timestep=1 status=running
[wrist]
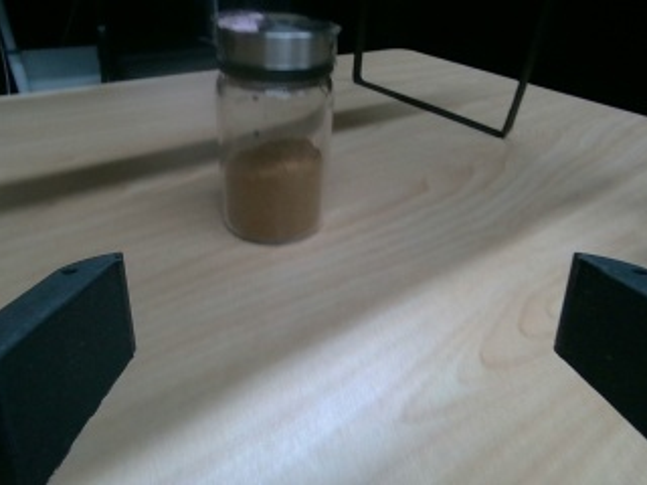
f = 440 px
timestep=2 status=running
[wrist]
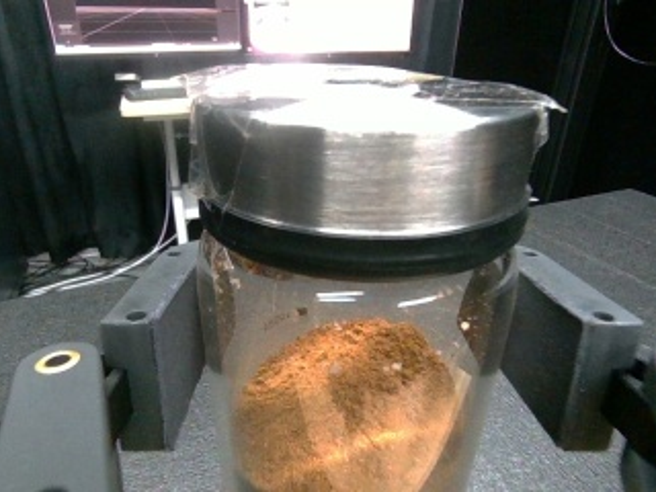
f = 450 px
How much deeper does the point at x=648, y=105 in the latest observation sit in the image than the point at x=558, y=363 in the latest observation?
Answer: 39.2in
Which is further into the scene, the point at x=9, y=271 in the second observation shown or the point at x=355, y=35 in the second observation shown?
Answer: the point at x=355, y=35 in the second observation shown
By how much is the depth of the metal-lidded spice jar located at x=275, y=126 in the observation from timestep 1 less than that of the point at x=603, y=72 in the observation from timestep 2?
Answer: 38.6in
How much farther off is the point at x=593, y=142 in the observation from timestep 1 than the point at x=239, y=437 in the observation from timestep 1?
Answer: 9.0in
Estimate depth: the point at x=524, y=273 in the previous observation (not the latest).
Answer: 7.3in
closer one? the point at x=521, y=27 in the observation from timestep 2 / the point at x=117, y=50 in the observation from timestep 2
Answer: the point at x=521, y=27 in the observation from timestep 2
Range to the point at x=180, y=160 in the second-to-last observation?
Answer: 10.1in
